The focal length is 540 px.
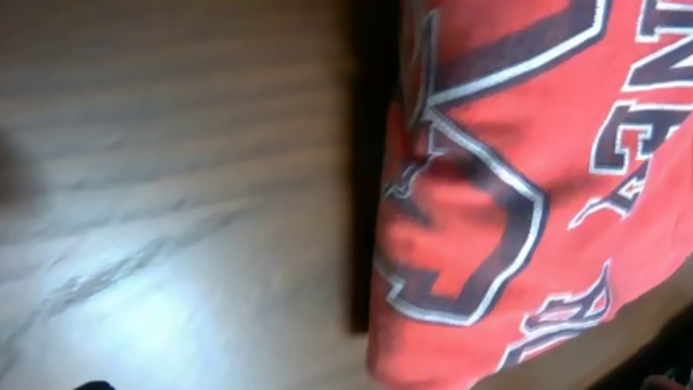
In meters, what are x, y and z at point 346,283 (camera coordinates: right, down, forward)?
(0.000, 0.030, 0.183)

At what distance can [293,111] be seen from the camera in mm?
150

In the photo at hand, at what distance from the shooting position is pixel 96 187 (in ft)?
0.422

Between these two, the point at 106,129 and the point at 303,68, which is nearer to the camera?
the point at 106,129

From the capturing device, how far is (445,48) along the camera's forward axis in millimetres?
124

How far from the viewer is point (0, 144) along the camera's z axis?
11.6cm

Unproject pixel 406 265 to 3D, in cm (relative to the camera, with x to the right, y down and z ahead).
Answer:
(1.7, 2.0, 15.3)

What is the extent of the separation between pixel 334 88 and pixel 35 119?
7.4 centimetres

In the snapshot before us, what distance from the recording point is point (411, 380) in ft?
0.571

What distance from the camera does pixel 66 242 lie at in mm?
129

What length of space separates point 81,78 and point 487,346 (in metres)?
0.133

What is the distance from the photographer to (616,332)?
32.9 centimetres

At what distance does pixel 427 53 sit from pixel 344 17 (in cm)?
3.3

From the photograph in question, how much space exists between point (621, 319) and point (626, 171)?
8.74 inches

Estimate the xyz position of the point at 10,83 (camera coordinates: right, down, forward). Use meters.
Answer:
(-0.068, -0.023, 0.113)

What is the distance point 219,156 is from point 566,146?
89 mm

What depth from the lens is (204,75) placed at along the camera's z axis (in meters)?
0.134

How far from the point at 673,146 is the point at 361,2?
10.1 cm

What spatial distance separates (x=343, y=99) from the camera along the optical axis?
158 millimetres

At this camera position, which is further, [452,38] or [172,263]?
[172,263]

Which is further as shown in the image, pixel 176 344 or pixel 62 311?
pixel 176 344
